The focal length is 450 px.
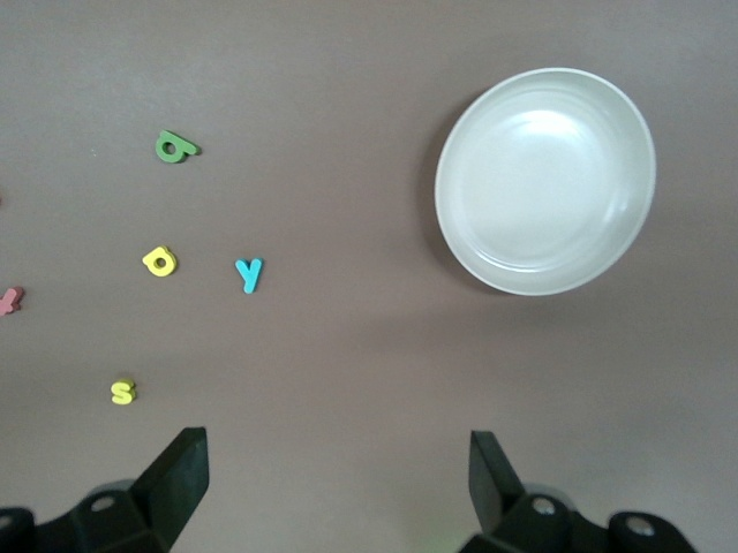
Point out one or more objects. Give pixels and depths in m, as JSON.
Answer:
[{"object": "beige plate", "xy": [546, 182], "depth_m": 0.413}]

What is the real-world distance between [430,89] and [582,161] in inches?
6.13

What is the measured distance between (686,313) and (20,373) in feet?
2.248

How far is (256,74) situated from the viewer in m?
0.380

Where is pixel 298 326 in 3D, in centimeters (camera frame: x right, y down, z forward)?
(-7.4, 4.8, 44.5)

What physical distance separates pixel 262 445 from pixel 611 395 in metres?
0.384

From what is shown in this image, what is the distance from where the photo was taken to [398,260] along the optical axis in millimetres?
431

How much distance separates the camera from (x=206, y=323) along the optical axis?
440 millimetres

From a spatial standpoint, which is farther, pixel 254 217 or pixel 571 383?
pixel 571 383

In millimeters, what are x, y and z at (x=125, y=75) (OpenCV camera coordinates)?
(-209, -172, 375)

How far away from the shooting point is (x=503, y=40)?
382 millimetres

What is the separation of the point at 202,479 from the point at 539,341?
0.390m

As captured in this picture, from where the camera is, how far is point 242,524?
51.0 cm

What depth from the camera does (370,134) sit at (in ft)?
1.305

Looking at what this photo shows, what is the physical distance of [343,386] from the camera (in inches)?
18.34

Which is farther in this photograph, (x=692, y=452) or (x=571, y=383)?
(x=692, y=452)

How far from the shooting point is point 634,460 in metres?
0.508

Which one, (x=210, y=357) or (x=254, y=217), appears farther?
(x=210, y=357)
